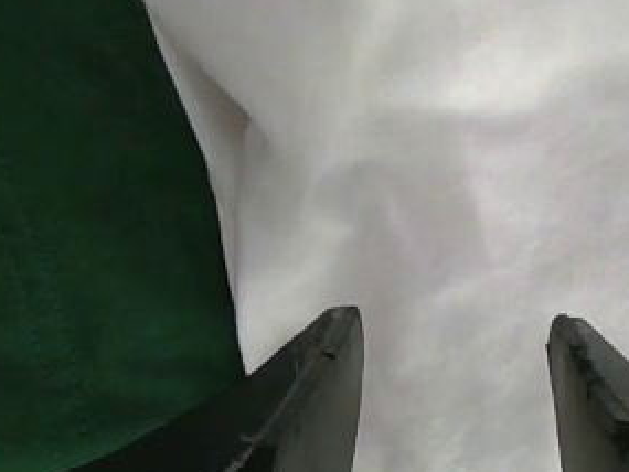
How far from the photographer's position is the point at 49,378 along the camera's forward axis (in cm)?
20.4

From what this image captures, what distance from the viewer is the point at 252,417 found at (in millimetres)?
98

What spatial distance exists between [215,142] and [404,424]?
0.071 metres

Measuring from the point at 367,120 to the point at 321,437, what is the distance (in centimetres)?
7.1

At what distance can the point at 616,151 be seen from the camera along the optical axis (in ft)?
0.587

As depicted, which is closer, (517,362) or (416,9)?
(416,9)

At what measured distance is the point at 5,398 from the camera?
205mm

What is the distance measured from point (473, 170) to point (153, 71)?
68mm

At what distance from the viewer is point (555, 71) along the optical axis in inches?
6.70

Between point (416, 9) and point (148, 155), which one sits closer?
point (416, 9)

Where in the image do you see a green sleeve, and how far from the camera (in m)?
(3, 177), 0.185 m

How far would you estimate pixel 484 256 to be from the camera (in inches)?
7.08

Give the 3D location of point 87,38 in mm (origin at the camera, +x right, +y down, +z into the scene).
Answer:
(-43, -38, 176)

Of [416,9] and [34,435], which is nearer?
[416,9]

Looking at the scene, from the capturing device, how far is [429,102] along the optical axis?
0.167 m

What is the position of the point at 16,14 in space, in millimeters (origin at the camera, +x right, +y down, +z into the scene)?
(-55, -42, 173)

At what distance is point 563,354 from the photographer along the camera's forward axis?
13.7 centimetres

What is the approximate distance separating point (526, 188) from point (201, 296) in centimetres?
7.7
